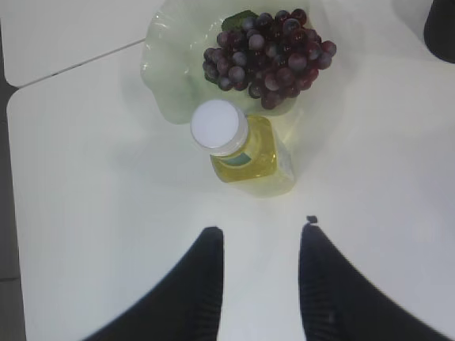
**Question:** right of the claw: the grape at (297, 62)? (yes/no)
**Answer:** Yes.

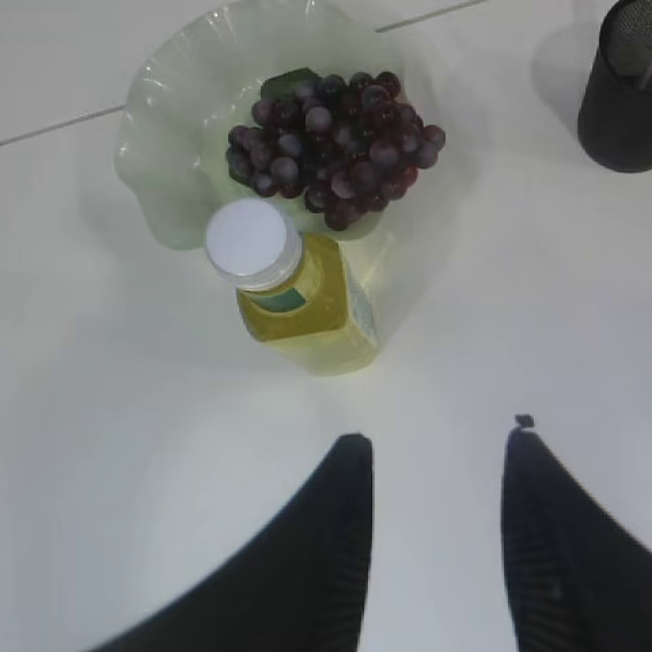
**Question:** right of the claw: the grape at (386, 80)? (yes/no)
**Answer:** No.

